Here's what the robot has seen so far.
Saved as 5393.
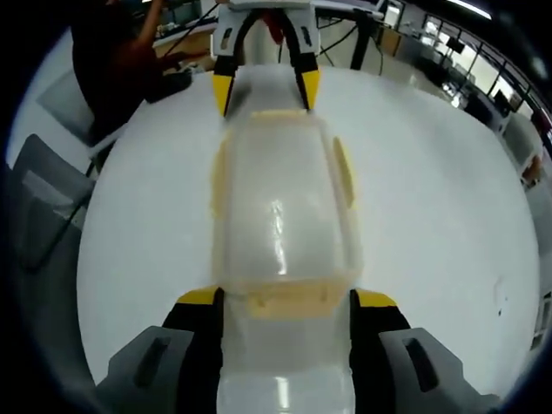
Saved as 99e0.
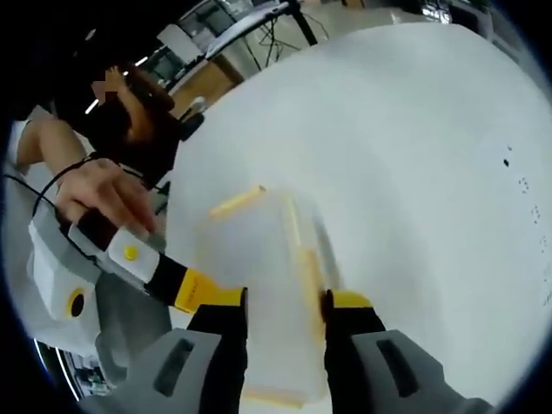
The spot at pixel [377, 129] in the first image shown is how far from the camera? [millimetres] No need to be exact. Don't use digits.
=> one hundred ninety-four millimetres
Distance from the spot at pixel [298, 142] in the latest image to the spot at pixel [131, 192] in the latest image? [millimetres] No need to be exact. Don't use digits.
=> two hundred ten millimetres
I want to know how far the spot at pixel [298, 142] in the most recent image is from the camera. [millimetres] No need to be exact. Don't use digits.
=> two hundred forty-three millimetres
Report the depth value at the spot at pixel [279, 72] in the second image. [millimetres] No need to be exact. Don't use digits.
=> three hundred fifty-seven millimetres
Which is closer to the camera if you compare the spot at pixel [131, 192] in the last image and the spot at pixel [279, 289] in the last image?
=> the spot at pixel [131, 192] in the last image
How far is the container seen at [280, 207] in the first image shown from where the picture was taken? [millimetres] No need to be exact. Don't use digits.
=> one hundred forty-nine millimetres
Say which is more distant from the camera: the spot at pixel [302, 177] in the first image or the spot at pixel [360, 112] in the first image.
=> the spot at pixel [360, 112] in the first image
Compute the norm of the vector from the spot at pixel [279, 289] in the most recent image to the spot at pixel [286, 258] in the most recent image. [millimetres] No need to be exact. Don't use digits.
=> thirty-six millimetres
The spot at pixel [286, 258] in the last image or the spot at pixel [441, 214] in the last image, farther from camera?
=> the spot at pixel [286, 258] in the last image
